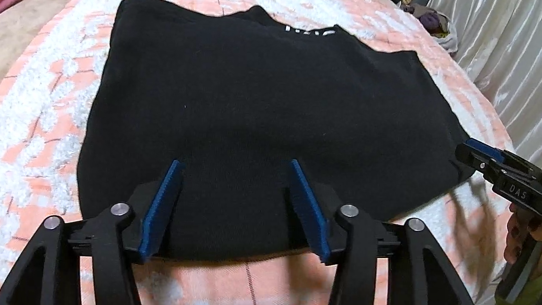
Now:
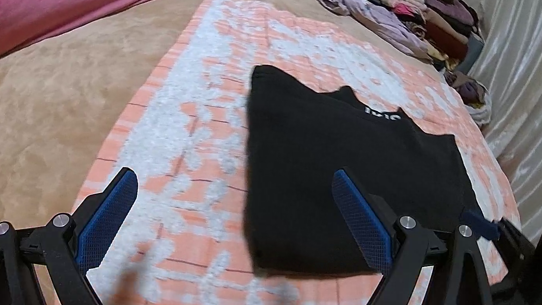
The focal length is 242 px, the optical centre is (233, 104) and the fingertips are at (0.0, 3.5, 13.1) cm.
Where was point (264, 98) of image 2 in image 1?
[130, 31]
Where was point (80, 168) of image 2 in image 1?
out of view
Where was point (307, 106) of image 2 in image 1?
[195, 32]
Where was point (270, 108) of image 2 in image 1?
[138, 40]
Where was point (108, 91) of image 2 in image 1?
out of view
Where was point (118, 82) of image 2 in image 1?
[1, 61]
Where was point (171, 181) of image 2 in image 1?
[25, 147]
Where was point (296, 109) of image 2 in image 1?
[179, 36]
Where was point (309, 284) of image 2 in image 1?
[195, 274]
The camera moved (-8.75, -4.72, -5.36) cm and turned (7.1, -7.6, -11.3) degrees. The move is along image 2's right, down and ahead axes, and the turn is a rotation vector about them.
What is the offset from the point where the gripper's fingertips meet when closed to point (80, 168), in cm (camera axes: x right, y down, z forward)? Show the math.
Same point in image 1: out of view, so can't triangulate
Depth by eye ≈ 17.9 cm
Right of the camera ≈ -13.7 cm
Down from the camera ≈ 5.7 cm
From the fingertips = (right, down, depth) − fingertips = (-13.7, 5.7, 17.9) − (0.0, 3.5, 13.1) = (-13.7, 2.2, 4.8) cm
Would the fingertips close on that exact spot? no
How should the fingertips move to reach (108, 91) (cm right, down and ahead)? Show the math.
Same point in image 1: out of view, so can't triangulate
Depth by eye ≈ 25.6 cm
Right of the camera ≈ -14.6 cm
Down from the camera ≈ -1.6 cm
From the fingertips = (right, down, depth) − fingertips = (-14.6, -1.6, 25.6) − (0.0, 3.5, 13.1) = (-14.6, -5.1, 12.5) cm
Would the fingertips close on that exact spot? no
